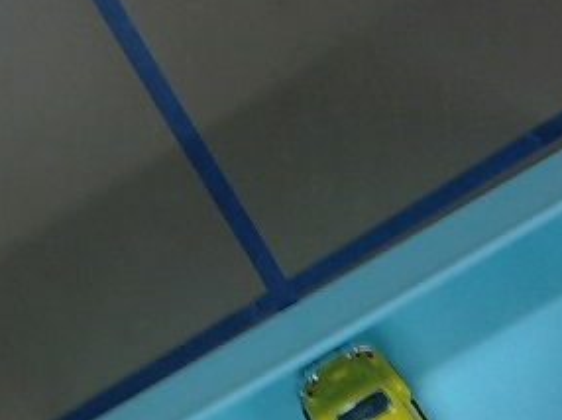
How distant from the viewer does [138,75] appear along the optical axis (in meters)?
0.41

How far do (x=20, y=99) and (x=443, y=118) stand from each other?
0.19m

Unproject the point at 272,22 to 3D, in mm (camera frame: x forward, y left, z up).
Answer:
(415, 4, 83)

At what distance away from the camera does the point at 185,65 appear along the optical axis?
413mm

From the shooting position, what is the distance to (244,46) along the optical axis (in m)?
0.41

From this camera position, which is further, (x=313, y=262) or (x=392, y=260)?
(x=313, y=262)

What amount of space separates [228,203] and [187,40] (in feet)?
0.25

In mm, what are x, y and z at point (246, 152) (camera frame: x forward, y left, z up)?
(420, 16, 26)

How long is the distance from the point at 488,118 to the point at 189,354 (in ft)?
0.58

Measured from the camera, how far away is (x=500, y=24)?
42.5cm

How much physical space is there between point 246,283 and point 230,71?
0.10 metres

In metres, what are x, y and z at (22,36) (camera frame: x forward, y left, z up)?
(0.405, 0.115, 0.077)

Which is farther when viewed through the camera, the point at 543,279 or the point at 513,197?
the point at 543,279

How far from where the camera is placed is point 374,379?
15.90 inches

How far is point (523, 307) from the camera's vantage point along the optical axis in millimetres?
439

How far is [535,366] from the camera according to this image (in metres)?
0.44

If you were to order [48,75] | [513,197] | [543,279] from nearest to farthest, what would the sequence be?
[513,197]
[48,75]
[543,279]

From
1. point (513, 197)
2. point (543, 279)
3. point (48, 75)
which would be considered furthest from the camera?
point (543, 279)

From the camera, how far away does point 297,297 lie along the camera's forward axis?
43.0 cm

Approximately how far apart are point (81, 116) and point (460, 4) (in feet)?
0.58

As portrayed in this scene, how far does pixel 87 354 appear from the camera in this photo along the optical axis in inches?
16.68

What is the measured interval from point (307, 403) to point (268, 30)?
0.17m
